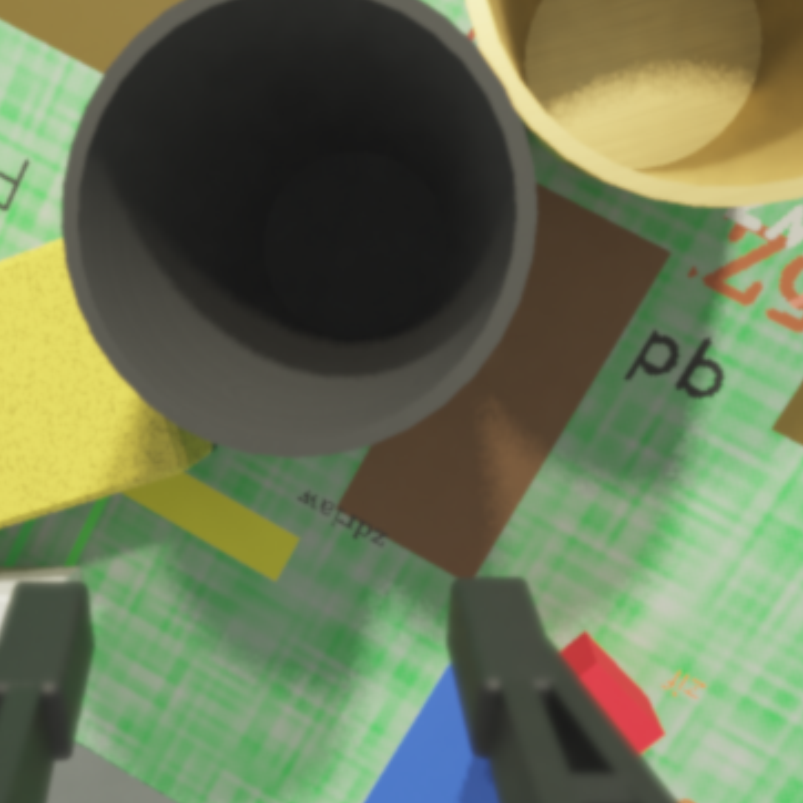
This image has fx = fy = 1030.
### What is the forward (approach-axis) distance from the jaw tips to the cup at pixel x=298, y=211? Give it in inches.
I'd say 7.3 in.

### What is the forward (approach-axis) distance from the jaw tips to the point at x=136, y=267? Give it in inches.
I'd say 4.1 in.

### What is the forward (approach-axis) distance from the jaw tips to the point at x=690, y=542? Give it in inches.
I'd say 5.6 in.

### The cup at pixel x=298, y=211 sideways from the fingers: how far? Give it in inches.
It's 0.3 in right.

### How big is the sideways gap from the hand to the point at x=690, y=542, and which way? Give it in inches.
Maybe 4.3 in right.

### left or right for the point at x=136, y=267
Left.

